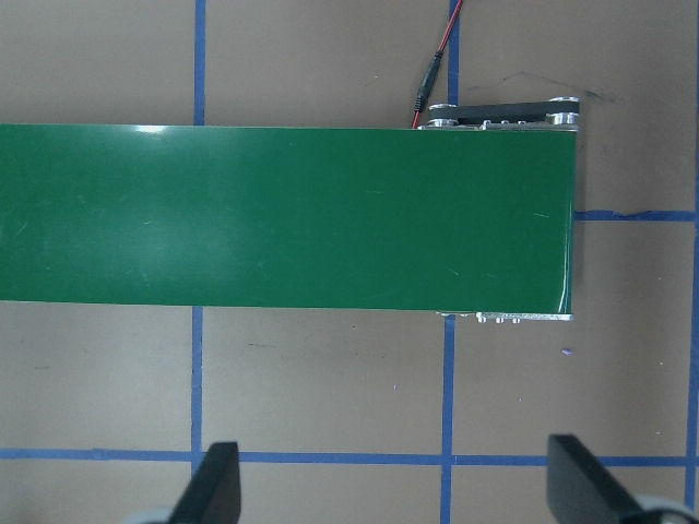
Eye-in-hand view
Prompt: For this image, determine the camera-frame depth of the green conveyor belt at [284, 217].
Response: 16.6 inches

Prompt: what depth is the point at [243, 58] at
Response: 19.0 inches

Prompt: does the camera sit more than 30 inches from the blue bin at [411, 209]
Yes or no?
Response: not in frame

